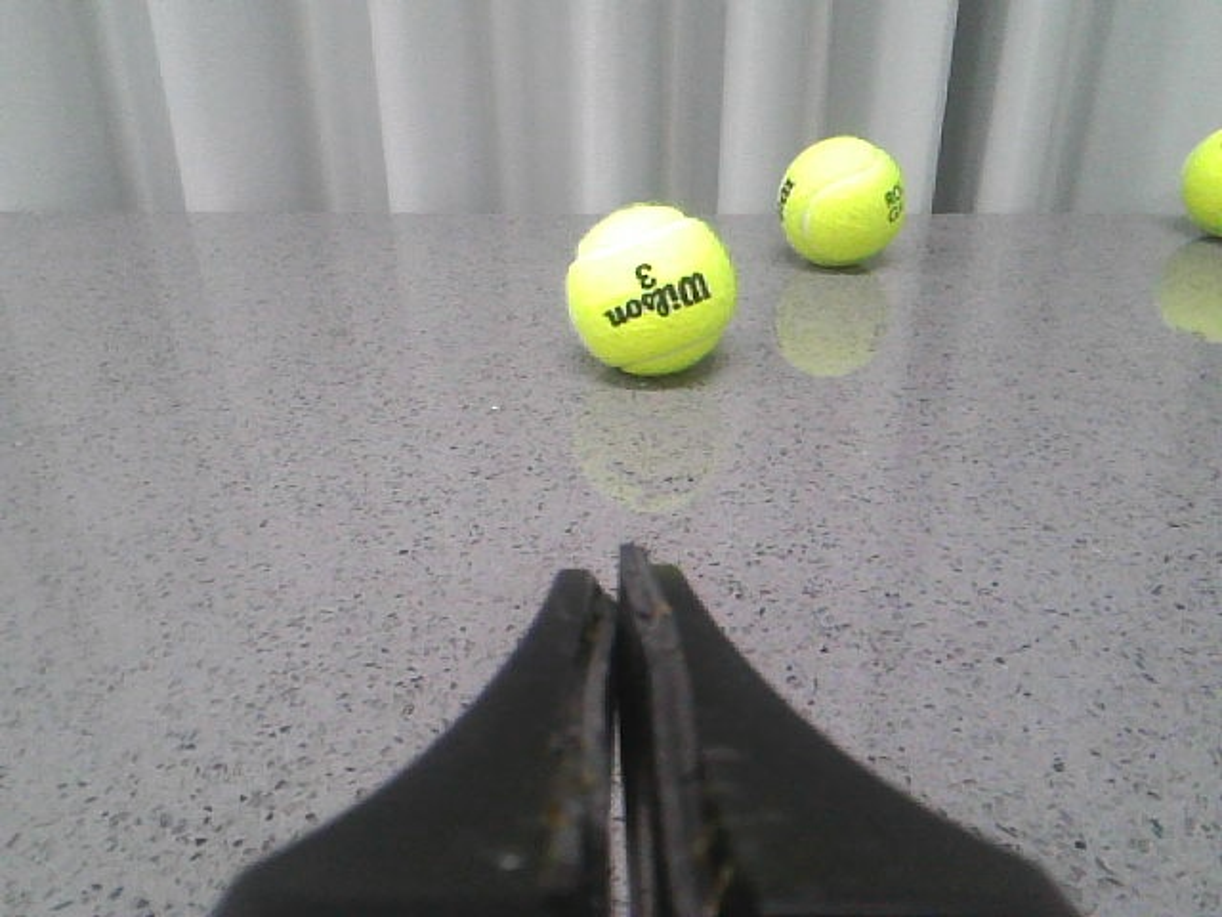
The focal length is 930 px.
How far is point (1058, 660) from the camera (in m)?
0.225
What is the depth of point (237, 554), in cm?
27.0
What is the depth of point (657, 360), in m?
0.362
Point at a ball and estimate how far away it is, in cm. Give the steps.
Pixel: (652, 287)
Endpoints: (613, 365), (687, 216)
Span in pixels = √((687 - 613)² + (365 - 216)²) = 166 px
Real span ≈ 6.4 cm
Distance from the camera = focal length · real span / span in pixels = 930 · 6.4 / 166 = 35.9 cm
